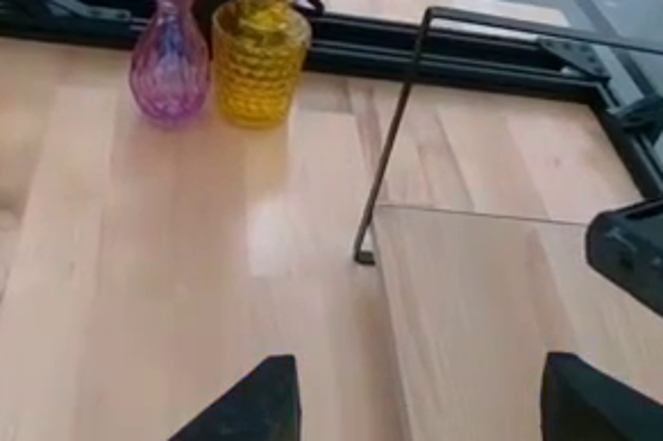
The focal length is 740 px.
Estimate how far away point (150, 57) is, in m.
0.527
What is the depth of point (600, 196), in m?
0.611
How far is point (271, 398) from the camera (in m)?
0.087
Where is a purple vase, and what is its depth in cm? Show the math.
Position in the image: (169, 57)
Endpoints: (137, 44), (205, 44)
Apparent size = 205 - 137 = 68 px
Physical size ≈ 4.8 cm
Distance from the camera = focal length · physical size / apparent size = 740 · 4.8 / 68 = 52.2 cm
